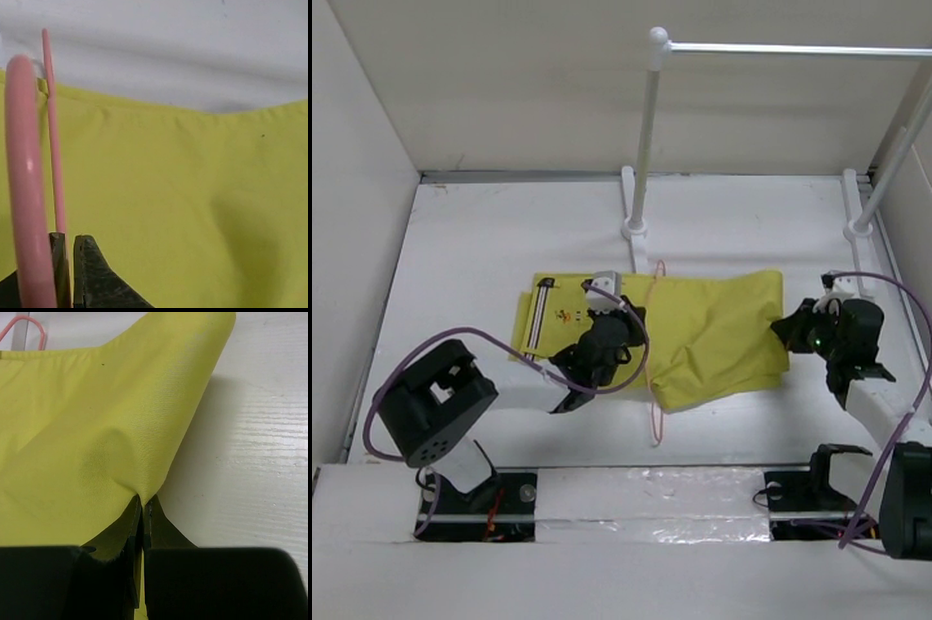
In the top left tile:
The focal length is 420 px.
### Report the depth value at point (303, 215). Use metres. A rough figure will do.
0.28 m

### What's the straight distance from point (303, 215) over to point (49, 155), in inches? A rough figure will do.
6 in

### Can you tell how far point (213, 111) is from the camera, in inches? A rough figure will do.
15 in

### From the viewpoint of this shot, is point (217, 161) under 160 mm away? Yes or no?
no

